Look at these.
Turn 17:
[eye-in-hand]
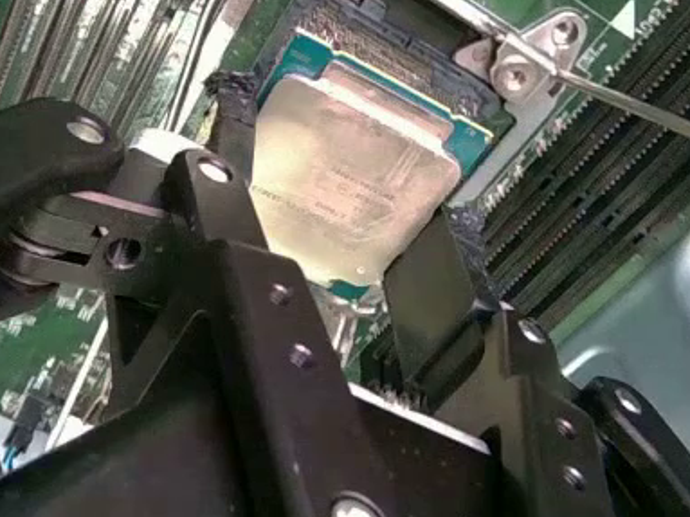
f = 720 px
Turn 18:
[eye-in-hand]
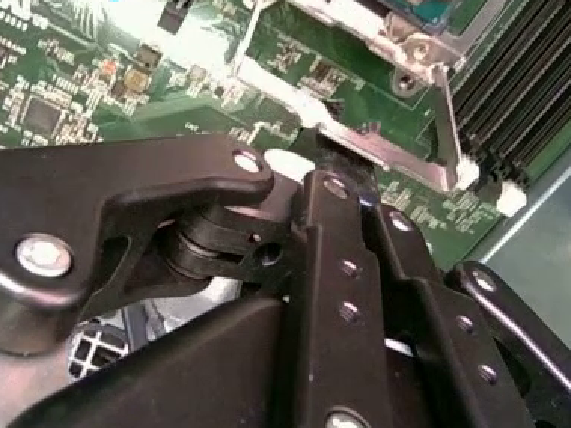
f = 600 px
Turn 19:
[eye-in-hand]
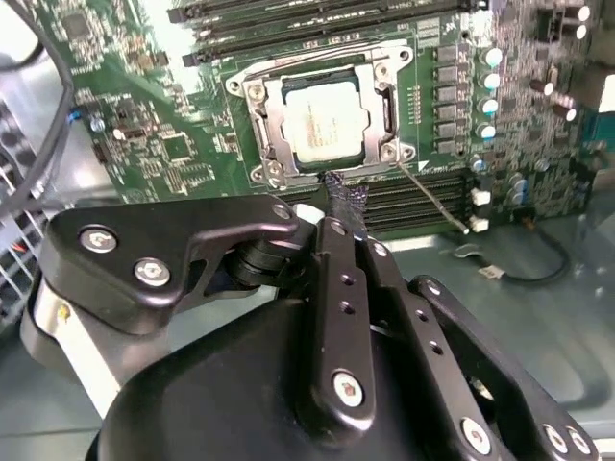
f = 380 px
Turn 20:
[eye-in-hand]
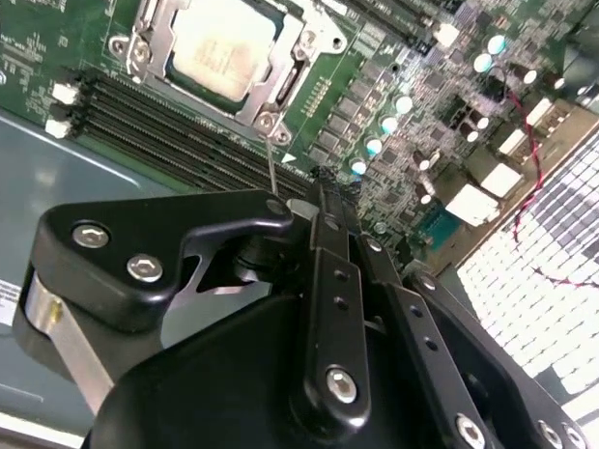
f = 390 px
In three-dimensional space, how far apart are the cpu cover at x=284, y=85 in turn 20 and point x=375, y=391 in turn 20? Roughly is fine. ~16 centimeters
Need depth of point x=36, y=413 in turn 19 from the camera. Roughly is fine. ~20 centimeters
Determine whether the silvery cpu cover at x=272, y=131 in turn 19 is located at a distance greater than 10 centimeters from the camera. Yes
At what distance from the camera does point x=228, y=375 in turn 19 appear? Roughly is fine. ~6 centimeters
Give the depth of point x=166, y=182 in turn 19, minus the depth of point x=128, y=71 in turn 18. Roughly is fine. 5 centimeters
